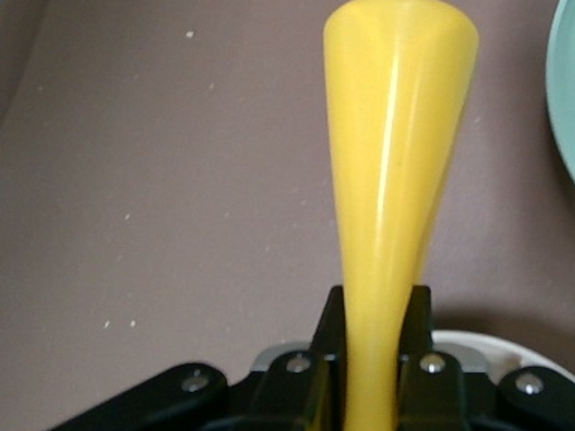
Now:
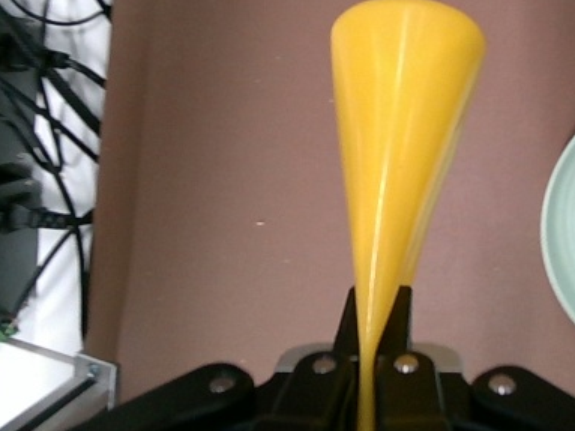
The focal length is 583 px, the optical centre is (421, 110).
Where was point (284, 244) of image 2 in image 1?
[212, 67]
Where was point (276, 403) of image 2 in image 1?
on the gripper
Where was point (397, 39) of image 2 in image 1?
moved
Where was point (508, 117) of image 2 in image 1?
out of view
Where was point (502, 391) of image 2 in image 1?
on the gripper
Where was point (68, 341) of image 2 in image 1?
out of view
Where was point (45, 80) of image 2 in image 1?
out of view
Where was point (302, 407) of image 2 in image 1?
on the gripper
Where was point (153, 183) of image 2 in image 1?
out of view
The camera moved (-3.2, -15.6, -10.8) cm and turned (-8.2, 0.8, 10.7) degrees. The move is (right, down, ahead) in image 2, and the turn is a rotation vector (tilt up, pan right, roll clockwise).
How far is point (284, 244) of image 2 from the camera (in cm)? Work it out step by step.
In image 1: (212, 67)
Lens distortion: small
Without the rotation = (212, 67) rotated by (8.2, -0.8, -10.7) degrees = (187, 23)
Disparity in y = 23 - 244 = -221 px
Pixels from centre = 23 - 110 = -87 px
Depth = (focal length * move down - pixels from centre * move ahead) / disparity = (583 * (-15.6) - (-87) * (-10.8)) / (-221) = (-9094.8 - 939.6) / (-221) = -10034.4 / (-221) = 45.4 cm
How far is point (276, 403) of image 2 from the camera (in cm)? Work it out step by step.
In image 1: it moves with the camera, so can't triangulate
Depth by eye ≈ 10.5 cm
